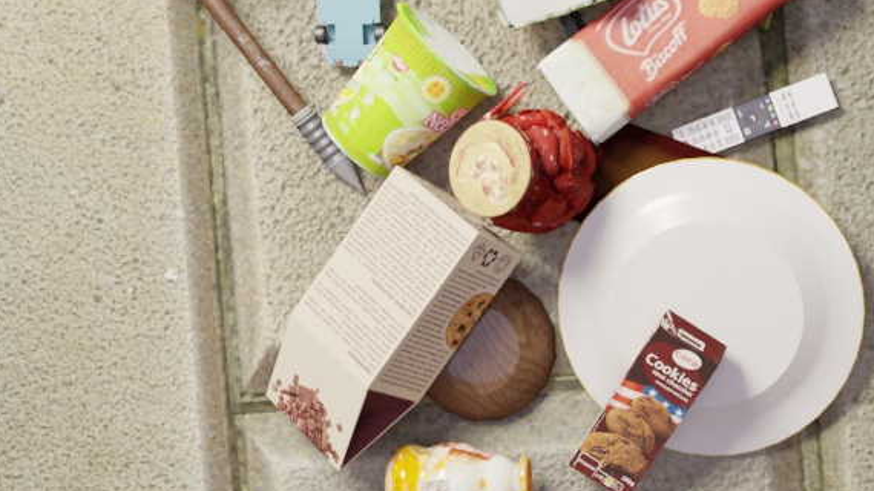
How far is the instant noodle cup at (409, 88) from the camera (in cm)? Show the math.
Edges: (456, 38), (343, 152)
Real size ≈ 12.1 cm
Size in pixels = sqrt((456 - 343)^2 + (152 - 38)^2) = 161 px
Focal length ≈ 1410 px
Depth = focal length * real size / size in pixels = 1410 * 12.1 / 161 = 106.0 cm
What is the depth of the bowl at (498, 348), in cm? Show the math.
Edges: (538, 297), (453, 415)
Real size ≈ 11.2 cm
Size in pixels = sqrt((538 - 453)^2 + (415 - 297)^2) = 145 px
Depth = focal length * real size / size in pixels = 1410 * 11.2 / 145 = 108.9 cm
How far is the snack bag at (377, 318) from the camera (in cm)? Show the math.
Edges: (461, 208), (299, 432)
Real size ≈ 20.7 cm
Size in pixels = sqrt((461 - 299)^2 + (432 - 208)^2) = 276 px
Depth = focal length * real size / size in pixels = 1410 * 20.7 / 276 = 105.8 cm
